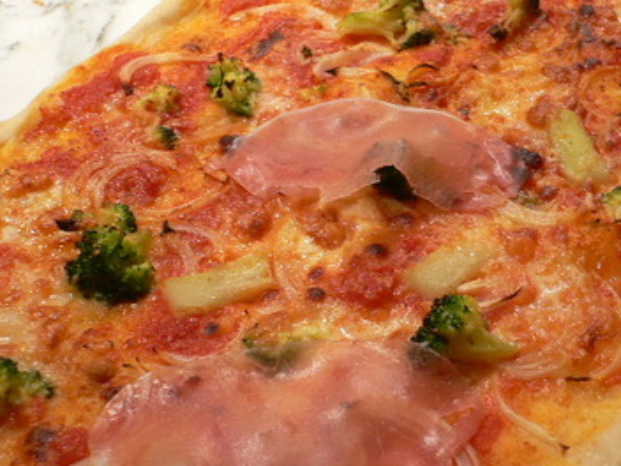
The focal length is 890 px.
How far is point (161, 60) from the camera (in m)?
0.49
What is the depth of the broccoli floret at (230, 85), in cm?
46.5
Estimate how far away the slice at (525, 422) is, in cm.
34.6
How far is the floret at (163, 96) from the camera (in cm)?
47.4
